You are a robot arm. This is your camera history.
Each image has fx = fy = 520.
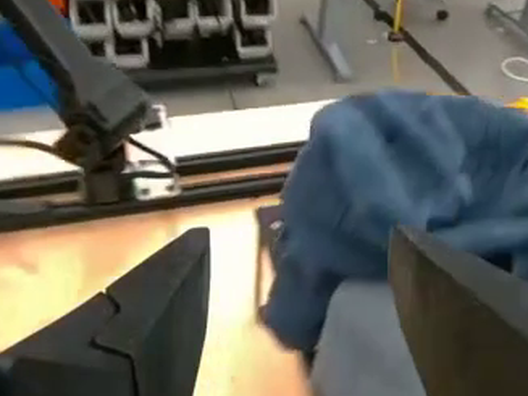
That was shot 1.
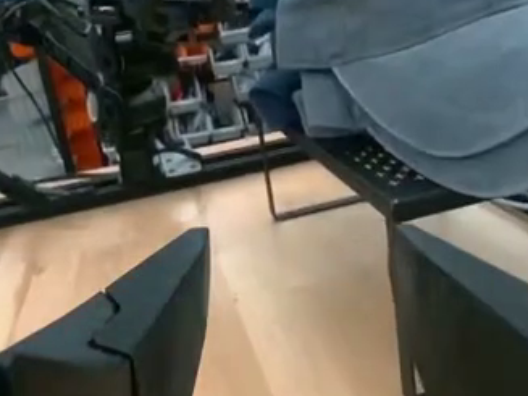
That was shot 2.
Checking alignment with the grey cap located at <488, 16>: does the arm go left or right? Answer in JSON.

{"answer": "right"}

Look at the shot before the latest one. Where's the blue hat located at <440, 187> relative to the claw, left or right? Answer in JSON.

{"answer": "right"}

